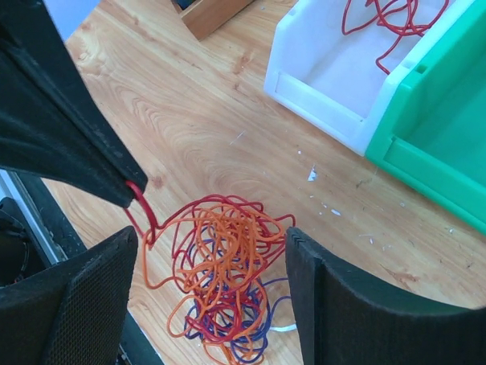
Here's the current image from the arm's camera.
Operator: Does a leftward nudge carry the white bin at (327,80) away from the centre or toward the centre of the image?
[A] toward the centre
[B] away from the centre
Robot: [A] toward the centre
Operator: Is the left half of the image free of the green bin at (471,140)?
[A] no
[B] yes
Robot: [B] yes
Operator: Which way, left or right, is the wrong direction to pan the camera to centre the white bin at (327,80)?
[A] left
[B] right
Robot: [A] left
